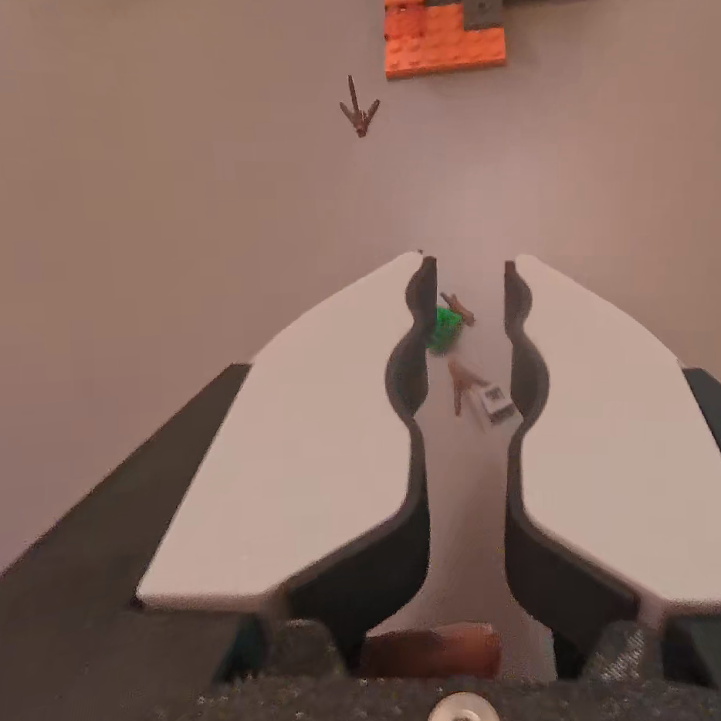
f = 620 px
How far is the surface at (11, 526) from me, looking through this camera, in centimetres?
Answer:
22.6 cm
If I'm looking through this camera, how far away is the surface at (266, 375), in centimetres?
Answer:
9.6 cm
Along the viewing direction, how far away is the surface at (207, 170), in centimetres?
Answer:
25.4 cm
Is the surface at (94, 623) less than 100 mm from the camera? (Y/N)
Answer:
Y
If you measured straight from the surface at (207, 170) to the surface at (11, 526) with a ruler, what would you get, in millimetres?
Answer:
138 mm
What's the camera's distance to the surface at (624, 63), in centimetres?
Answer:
21.1 cm
